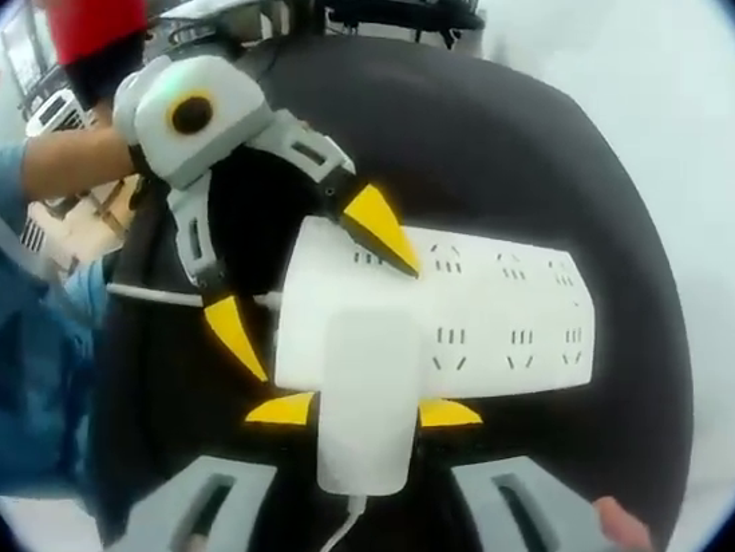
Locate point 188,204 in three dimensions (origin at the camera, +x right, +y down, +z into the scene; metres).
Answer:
(-0.106, -0.042, 0.139)

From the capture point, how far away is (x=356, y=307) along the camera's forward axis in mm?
139

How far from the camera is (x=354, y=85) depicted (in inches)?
11.34

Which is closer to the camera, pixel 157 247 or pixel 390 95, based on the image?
pixel 157 247

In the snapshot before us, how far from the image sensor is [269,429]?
77 millimetres

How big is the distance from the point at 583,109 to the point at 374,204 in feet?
2.137

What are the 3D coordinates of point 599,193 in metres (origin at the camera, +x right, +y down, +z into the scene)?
(0.307, -0.106, 0.270)

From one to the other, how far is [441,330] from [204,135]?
0.160 m

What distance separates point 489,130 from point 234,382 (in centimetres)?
34.8

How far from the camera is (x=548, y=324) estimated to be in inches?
5.78

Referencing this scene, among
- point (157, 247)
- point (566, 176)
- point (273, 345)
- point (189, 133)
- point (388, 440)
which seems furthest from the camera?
point (566, 176)

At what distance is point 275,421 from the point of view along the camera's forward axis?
0.266ft

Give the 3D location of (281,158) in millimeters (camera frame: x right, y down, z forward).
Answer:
(-49, -67, 147)

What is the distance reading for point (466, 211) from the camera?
218 millimetres

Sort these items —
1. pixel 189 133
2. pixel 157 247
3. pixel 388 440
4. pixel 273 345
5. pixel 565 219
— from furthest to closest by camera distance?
pixel 565 219 > pixel 157 247 > pixel 273 345 > pixel 189 133 > pixel 388 440

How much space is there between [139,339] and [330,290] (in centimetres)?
14.1

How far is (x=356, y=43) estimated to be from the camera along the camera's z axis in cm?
36.7

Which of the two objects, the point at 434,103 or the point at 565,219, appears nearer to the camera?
the point at 565,219

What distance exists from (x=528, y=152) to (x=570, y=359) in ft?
0.812

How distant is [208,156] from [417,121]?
21.9 centimetres

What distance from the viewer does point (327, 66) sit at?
0.309 meters

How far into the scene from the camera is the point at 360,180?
0.456 feet

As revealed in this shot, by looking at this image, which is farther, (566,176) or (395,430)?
(566,176)
